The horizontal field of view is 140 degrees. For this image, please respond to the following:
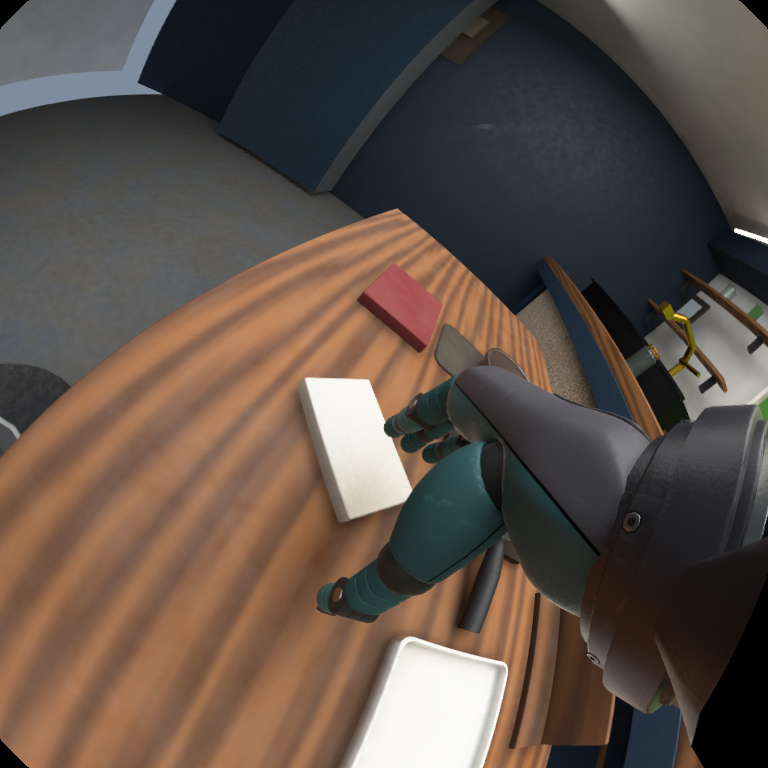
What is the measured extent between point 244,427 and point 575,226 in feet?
10.585

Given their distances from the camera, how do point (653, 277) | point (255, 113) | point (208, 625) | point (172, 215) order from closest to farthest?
1. point (208, 625)
2. point (172, 215)
3. point (255, 113)
4. point (653, 277)

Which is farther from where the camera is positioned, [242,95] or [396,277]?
[242,95]

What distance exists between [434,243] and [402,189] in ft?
7.833

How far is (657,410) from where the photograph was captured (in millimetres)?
981

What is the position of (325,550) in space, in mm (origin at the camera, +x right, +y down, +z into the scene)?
(-42, 119, 202)

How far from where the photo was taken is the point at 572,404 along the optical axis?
0.249 feet

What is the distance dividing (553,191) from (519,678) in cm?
321.3

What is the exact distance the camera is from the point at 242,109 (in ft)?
6.700

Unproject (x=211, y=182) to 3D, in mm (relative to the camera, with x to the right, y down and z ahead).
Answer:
(-1279, -1494, 1759)

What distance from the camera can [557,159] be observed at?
202.3 centimetres

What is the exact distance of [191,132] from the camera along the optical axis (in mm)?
2031

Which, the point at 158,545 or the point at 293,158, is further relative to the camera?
the point at 293,158

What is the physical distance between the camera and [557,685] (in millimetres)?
203

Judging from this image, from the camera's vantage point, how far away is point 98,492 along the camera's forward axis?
0.415ft

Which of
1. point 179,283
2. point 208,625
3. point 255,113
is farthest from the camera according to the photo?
point 255,113

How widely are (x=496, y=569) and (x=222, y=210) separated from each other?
2250 millimetres

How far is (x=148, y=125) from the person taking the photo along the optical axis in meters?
1.689

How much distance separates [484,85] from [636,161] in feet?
5.102

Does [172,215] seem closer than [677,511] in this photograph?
No

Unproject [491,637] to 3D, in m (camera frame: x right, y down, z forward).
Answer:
(0.106, 0.250, 0.227)

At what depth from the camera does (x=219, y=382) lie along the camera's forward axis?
0.733 ft

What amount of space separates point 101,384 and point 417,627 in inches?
11.84
